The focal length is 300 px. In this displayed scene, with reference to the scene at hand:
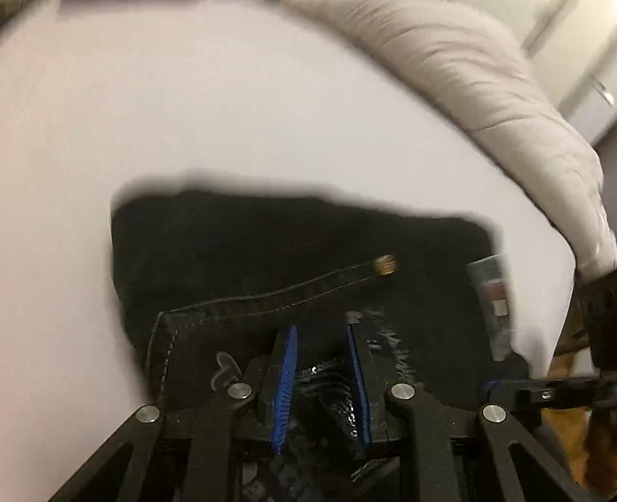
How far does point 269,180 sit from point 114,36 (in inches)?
16.09

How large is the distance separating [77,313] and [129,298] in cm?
3.3

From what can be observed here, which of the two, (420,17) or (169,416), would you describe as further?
(420,17)

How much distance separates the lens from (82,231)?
0.493ft

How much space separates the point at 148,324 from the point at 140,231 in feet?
0.174

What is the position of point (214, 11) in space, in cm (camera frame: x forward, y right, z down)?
(56.5, -24.2, -60.2)

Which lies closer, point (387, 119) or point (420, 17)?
point (387, 119)

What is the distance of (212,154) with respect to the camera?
0.238 meters

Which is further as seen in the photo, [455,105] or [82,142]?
[455,105]

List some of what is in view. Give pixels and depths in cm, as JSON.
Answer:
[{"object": "black jeans", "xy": [308, 253], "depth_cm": 16.4}, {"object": "white bed", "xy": [181, 101], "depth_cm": 26.8}, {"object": "rumpled white duvet", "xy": [466, 67], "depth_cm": 57.1}]

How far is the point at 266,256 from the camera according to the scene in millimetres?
159

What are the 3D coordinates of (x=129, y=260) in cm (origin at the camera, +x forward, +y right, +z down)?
(14.1, -9.5, 0.4)

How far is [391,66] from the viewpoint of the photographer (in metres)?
0.728

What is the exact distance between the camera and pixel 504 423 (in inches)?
2.32

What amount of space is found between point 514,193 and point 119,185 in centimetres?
70.8

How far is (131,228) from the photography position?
0.493 ft

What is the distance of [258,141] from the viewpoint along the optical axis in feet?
0.891

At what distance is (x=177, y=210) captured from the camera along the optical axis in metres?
0.159
